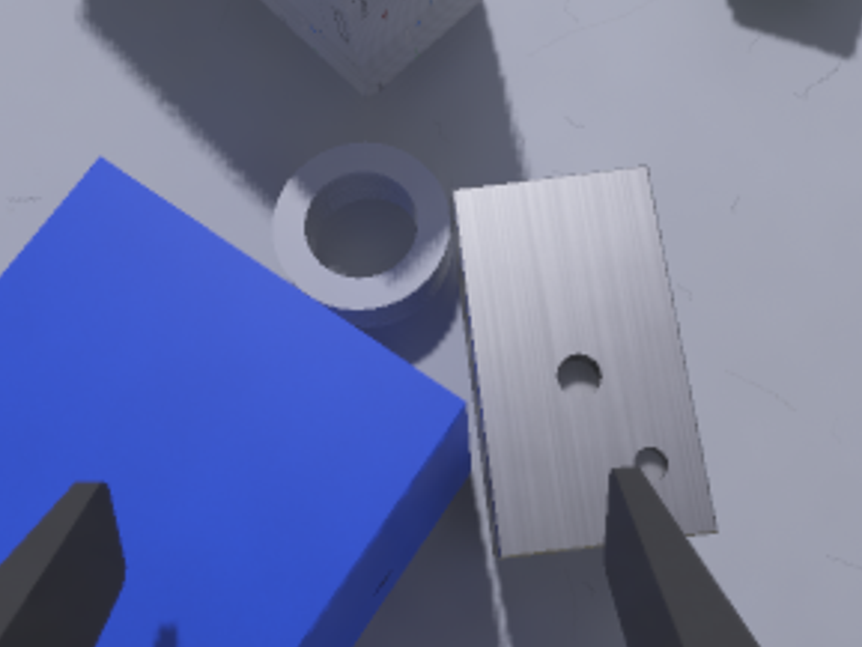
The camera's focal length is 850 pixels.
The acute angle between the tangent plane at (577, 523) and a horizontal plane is 0°.
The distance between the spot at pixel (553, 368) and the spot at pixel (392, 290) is 7.2 cm.
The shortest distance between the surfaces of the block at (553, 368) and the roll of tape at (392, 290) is 0.5 cm.
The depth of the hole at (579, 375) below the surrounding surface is 0.6 cm.
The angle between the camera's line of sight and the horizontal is 75°.
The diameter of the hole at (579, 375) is 0.9 cm.
